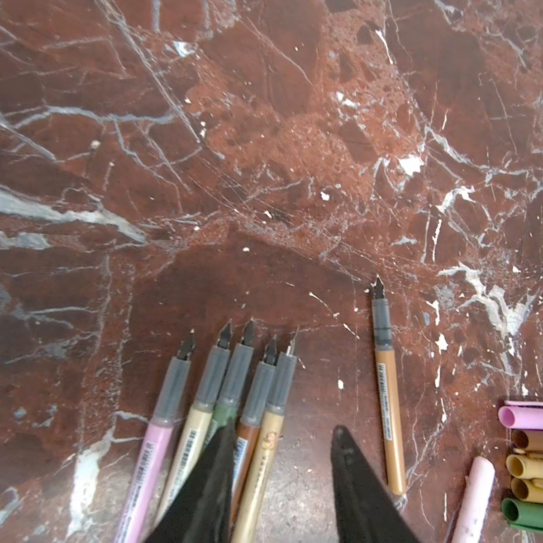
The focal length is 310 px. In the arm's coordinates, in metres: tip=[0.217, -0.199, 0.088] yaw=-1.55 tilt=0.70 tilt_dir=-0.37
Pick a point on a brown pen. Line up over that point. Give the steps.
Brown pen: pixel (254, 406)
Where the gripper would land: (237, 396)
Error right in the picture ≈ 0.009 m
Error up in the picture ≈ -0.005 m
Picture right, in the arm's axes = (cos(yaw), sin(yaw)) = (cos(-1.55), sin(-1.55)) = (0.021, -1.000)
Picture up, in the arm's axes = (-sin(yaw), cos(yaw)) = (1.000, 0.021)
Move = error right × picture right + error up × picture up = 0.009 × (0.021, -1.000) + (-0.005) × (1.000, 0.021) = (-0.005, -0.009) m
Goal = tip + move = (0.217, -0.199) + (-0.005, -0.009) = (0.212, -0.208) m
Length of the move = √((-0.005)² + (-0.009)²) = 0.010 m
Lined up already (within 0.02 m)? 0.010 < 0.02, so yes
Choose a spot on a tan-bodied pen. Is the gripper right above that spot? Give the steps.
Tan-bodied pen: pixel (384, 351)
Where the gripper would land: (237, 396)
Error right in the picture ≈ 0.092 m
Error up in the picture ≈ 0.019 m
Picture right, in the arm's axes = (cos(yaw), sin(yaw)) = (cos(-1.55), sin(-1.55)) = (0.021, -1.000)
Picture up, in the arm's axes = (-sin(yaw), cos(yaw)) = (1.000, 0.021)
Move = error right × picture right + error up × picture up = 0.092 × (0.021, -1.000) + 0.019 × (1.000, 0.021) = (0.021, -0.092) m
Goal = tip + move = (0.217, -0.199) + (0.021, -0.092) = (0.238, -0.291) m
Length of the move = √(0.021² + (-0.092)²) = 0.094 m
Lined up (within 0.02 m)? 0.094 ≥ 0.02, so no
